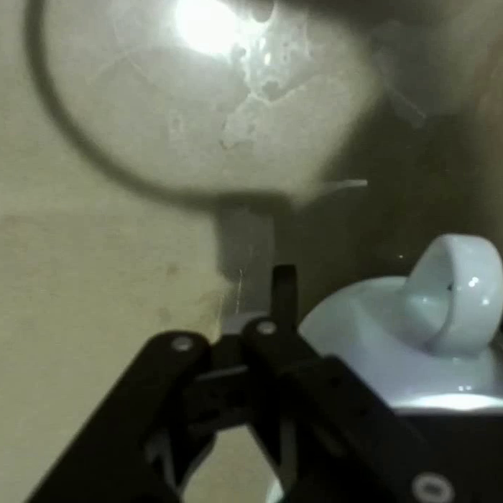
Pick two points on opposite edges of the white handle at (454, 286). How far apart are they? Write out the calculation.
Physical size ≈ 3.1 cm
Edges: (454, 234), (454, 355)
Size in the image = 355 - 234 = 121 px
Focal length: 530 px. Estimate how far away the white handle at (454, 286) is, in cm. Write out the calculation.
Distance = focal length * physical size / size in the image = 530 * 3.1 / 121 = 13.6 cm
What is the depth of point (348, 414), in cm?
8.5
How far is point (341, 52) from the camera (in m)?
0.159
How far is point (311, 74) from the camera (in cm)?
16.1
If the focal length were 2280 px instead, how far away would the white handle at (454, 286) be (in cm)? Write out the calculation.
Distance = focal length * physical size / size in the image = 2280 * 3.1 / 121 = 58.4 cm
